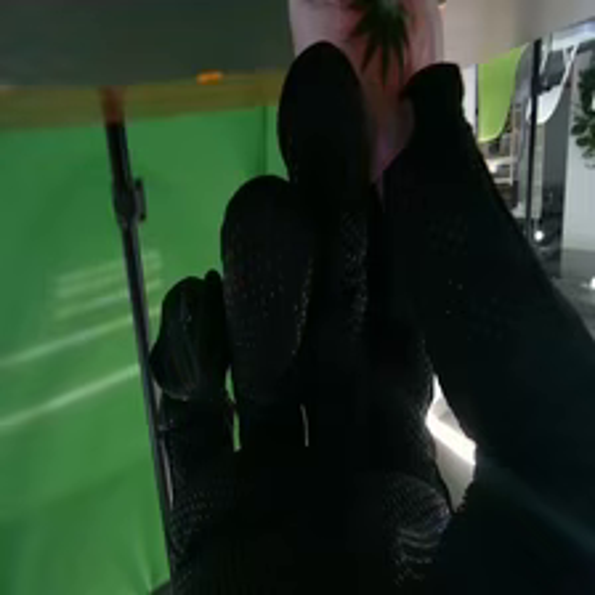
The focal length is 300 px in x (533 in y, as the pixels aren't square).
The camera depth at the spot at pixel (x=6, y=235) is 38.0 inches.
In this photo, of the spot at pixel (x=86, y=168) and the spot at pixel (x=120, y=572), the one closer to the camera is the spot at pixel (x=86, y=168).
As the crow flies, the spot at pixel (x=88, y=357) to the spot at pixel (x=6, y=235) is 12.7 inches.
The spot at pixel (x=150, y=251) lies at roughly 44.0 inches from the camera.
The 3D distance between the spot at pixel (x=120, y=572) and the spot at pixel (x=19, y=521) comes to 14.4 inches.
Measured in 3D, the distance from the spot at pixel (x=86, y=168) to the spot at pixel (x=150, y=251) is 10.1 inches.
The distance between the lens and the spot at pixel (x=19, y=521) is 40.9 inches.
